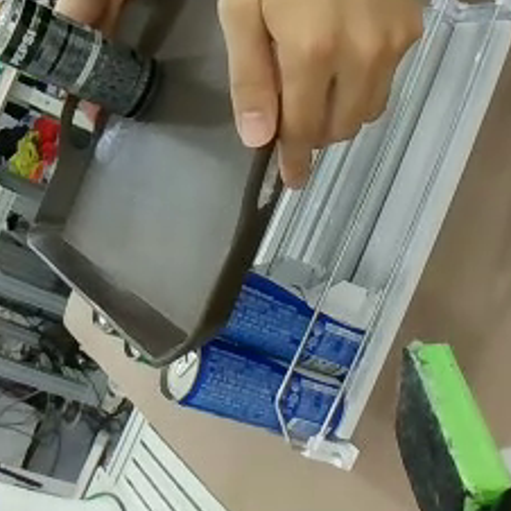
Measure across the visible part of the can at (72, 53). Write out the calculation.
Physical span ≈ 5.5 cm
Edges: (56, 88), (85, 27)
Span in pixels = √((85 - 56)² + (88 - 27)²) = 68 px
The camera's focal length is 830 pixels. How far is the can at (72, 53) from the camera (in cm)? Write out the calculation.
Distance from the camera = focal length × physical span / span in pixels = 830 × 5.5 / 68 = 67.1 cm
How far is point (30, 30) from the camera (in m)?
0.631
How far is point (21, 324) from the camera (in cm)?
278.6
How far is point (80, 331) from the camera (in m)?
1.118
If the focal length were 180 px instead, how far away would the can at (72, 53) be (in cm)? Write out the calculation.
Distance from the camera = focal length × physical span / span in pixels = 180 × 5.5 / 68 = 14.6 cm
